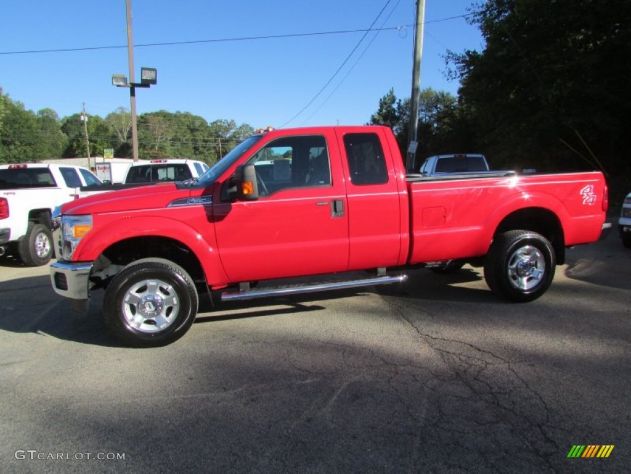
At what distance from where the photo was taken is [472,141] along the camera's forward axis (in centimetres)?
3344

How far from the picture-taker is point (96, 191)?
8.77 metres

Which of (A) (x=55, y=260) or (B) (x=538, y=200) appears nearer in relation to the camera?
(B) (x=538, y=200)

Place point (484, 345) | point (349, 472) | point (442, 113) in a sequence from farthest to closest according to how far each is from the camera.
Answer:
point (442, 113)
point (484, 345)
point (349, 472)

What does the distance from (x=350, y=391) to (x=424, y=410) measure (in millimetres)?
563

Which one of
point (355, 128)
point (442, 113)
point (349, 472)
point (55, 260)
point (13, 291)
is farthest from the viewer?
point (442, 113)

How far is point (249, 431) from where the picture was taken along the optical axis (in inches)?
113

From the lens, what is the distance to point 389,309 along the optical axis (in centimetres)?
521

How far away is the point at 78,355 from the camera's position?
416 centimetres

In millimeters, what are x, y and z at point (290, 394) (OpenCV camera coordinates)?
(-187, 1173, 3305)

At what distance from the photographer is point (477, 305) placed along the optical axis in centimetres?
527

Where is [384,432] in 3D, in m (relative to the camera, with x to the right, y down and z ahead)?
(0.44, 1.24, 2.80)

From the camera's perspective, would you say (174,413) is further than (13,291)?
No

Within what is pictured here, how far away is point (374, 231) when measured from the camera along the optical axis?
15.5ft

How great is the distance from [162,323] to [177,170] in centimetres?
836

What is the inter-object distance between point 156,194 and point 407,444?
3.14 m

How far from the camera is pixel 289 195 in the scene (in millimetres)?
4461

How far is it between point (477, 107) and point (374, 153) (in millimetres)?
16665

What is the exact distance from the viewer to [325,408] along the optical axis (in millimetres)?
3092

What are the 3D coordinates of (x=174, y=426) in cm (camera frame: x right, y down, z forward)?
(-94, 126, 294)

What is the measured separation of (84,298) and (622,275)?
23.4 ft

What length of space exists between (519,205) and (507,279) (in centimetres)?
87
